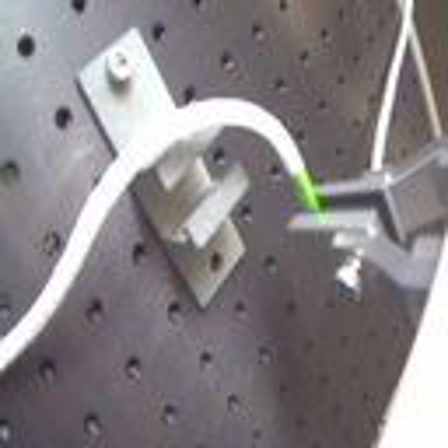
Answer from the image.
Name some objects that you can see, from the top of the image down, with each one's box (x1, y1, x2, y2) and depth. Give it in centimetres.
gray metal bracket: [77, 28, 248, 308], 13.3 cm
silver screw: [105, 46, 133, 84], 13.0 cm

